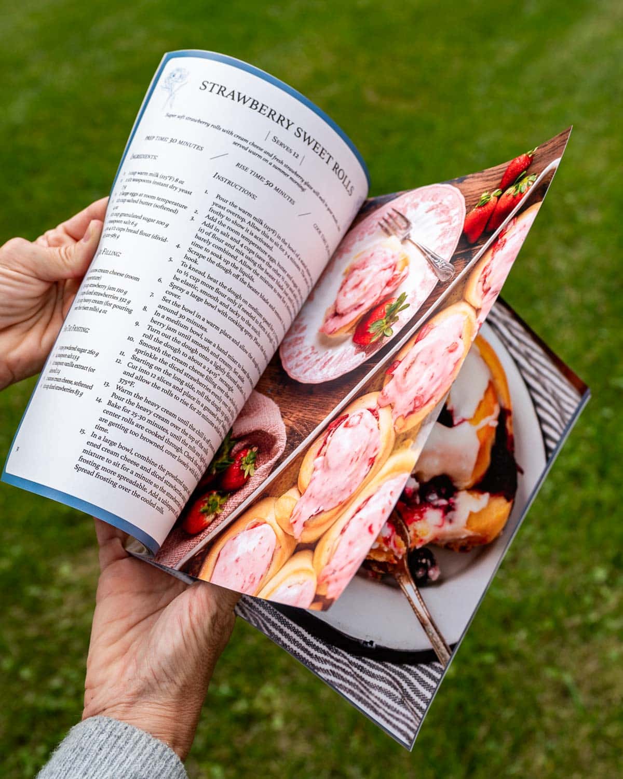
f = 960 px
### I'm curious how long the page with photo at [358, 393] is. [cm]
27.5 centimeters.

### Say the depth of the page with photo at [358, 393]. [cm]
46.8 centimeters.

